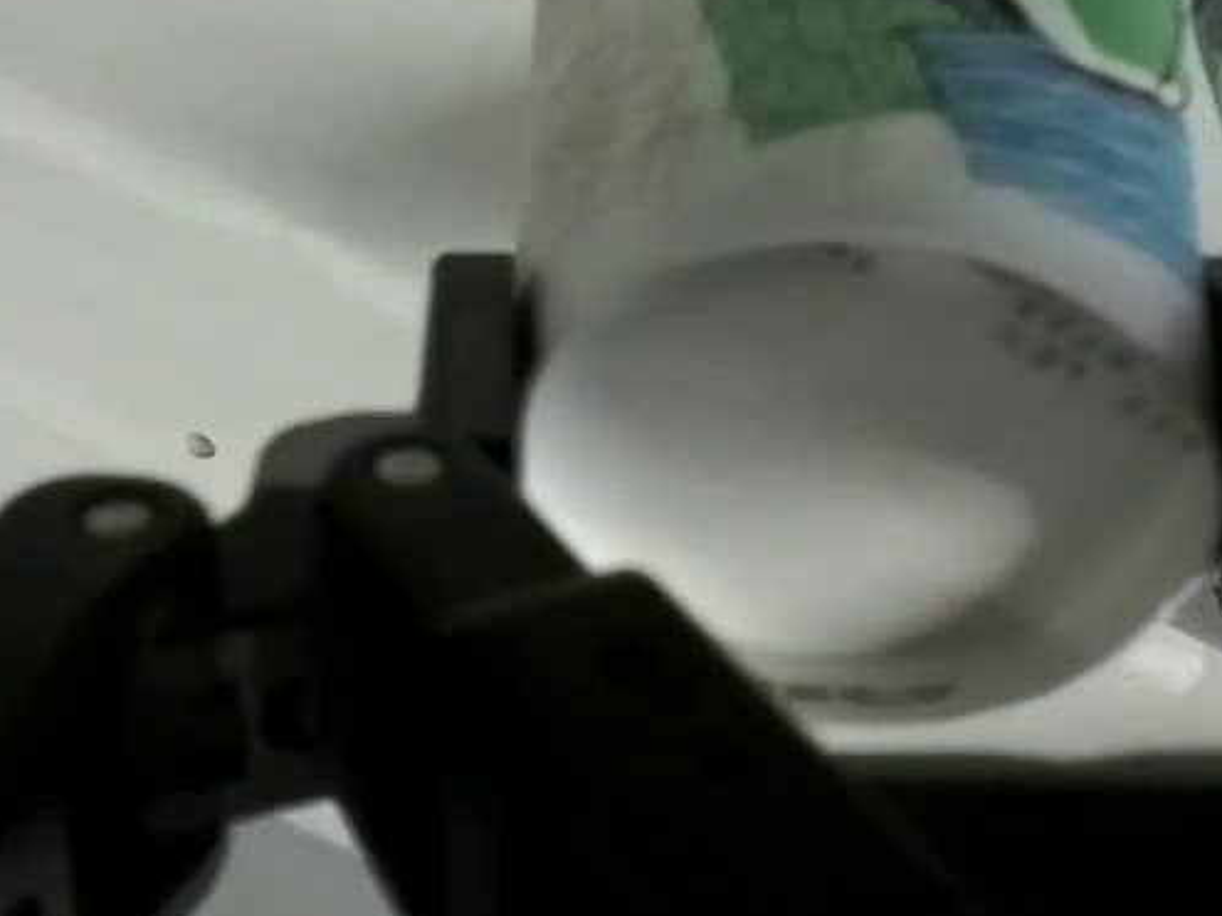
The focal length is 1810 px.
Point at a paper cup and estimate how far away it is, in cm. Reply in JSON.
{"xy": [867, 122], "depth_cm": 14.7}
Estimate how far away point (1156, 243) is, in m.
0.15
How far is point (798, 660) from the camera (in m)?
0.17
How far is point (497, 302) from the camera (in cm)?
15.1
